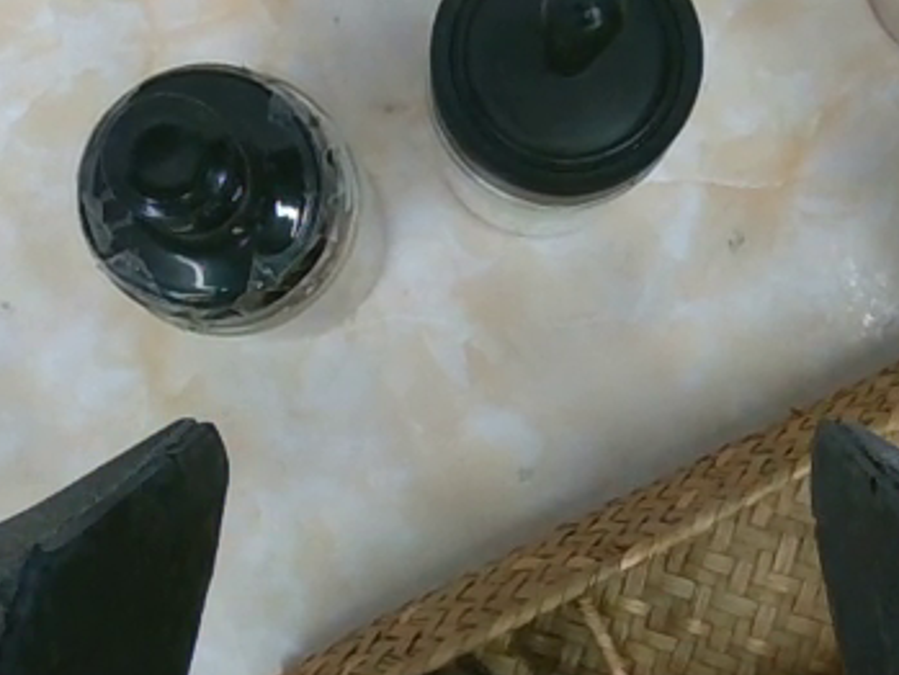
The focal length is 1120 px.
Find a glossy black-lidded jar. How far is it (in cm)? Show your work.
Position in the image: (215, 191)
Endpoints: (91, 135), (335, 257)
Size in the image = sqrt((335 - 91)^2 + (257 - 135)^2) = 273 px
Real size: about 6.0 cm
Distance = focal length * real size / size in the image = 1120 * 6.0 / 273 = 24.6 cm
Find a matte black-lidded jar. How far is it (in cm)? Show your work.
Position in the image: (567, 63)
Endpoints: (431, 77), (701, 77)
Size in the image = 701 - 431 = 270 px
Real size: about 6.1 cm
Distance = focal length * real size / size in the image = 1120 * 6.1 / 270 = 25.3 cm
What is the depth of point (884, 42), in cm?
36.4
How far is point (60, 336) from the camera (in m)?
0.35
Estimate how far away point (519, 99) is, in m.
0.25
